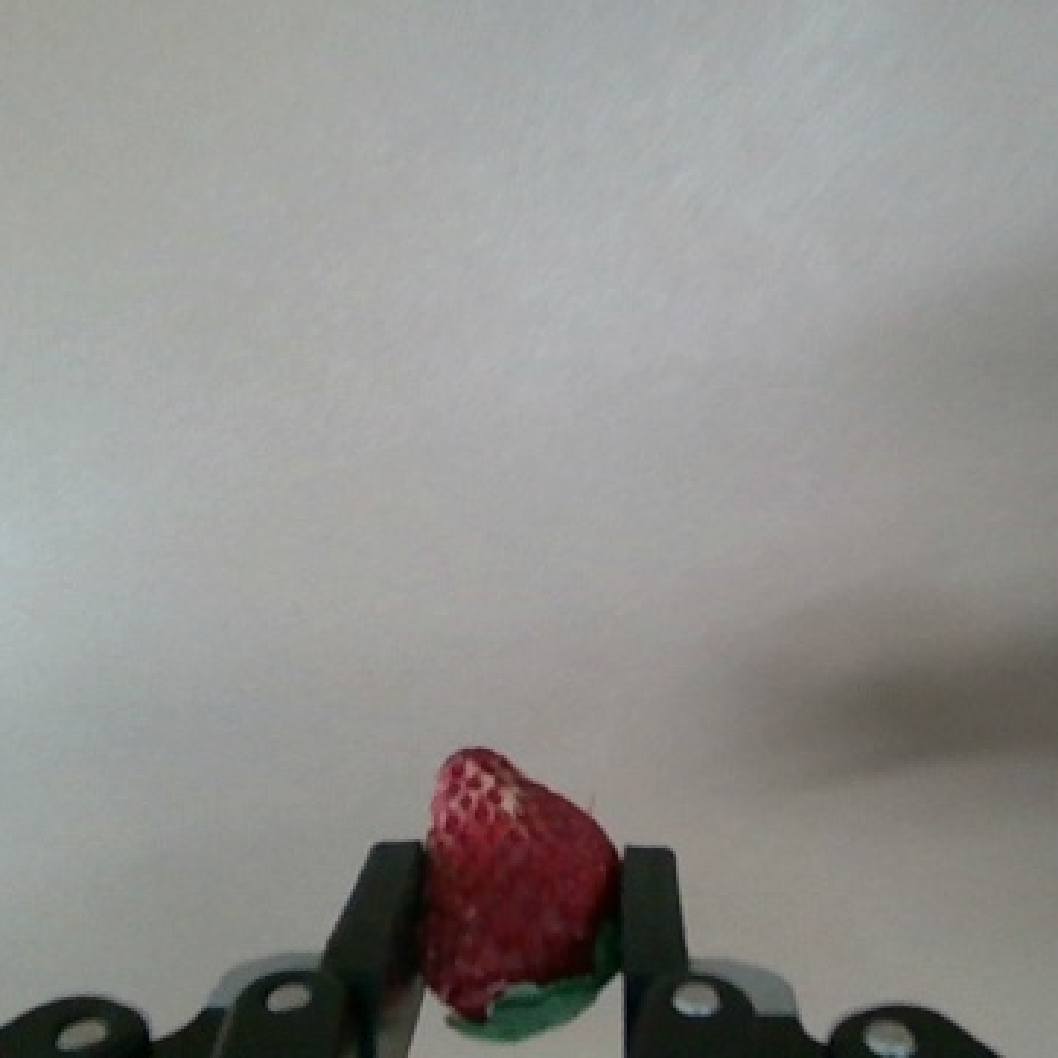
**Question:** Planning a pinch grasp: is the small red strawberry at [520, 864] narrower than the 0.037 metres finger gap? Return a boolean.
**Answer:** true

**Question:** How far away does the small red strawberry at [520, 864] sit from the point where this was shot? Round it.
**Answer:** About 14 centimetres from the camera.

